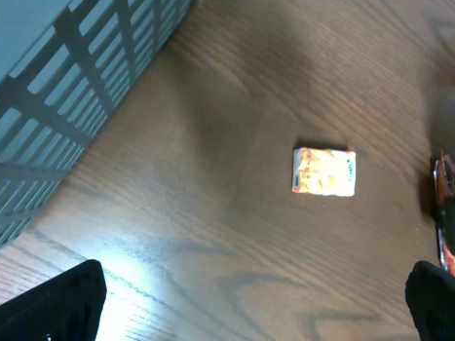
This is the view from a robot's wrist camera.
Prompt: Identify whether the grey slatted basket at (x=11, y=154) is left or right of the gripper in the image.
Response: Left.

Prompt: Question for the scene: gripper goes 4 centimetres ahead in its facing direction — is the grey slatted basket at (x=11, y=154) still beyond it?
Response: Yes.

